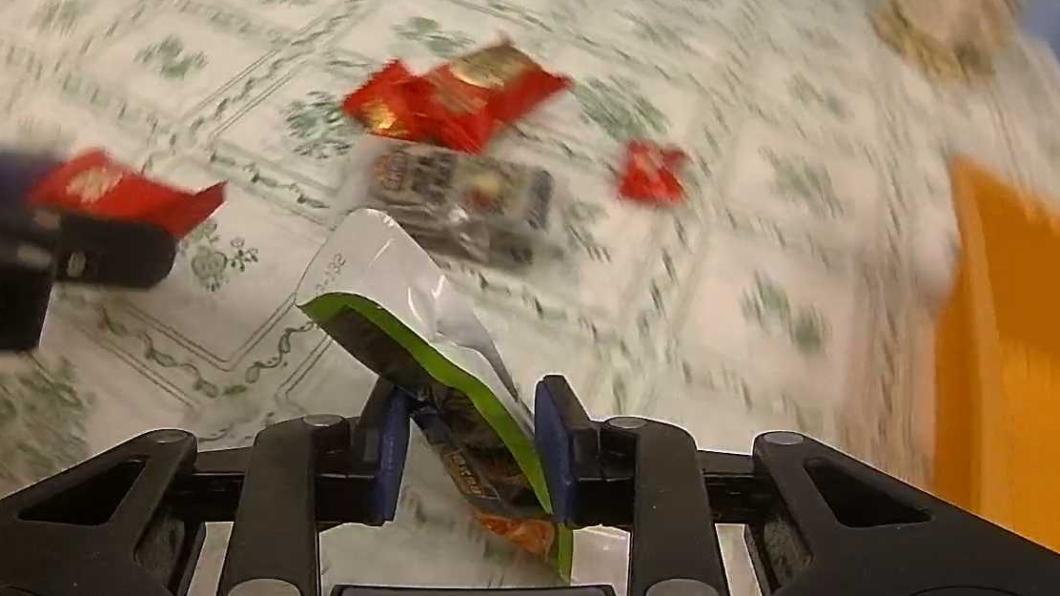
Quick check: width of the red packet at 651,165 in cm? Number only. 2.4
